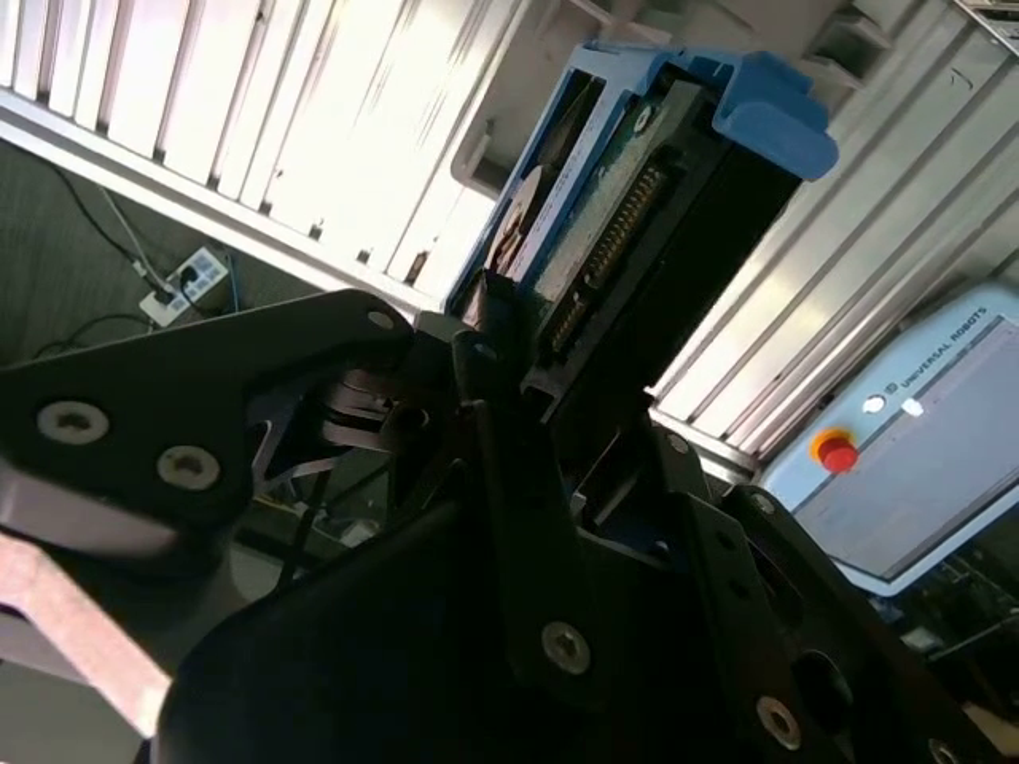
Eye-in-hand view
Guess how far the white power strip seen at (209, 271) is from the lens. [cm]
~138.4 cm
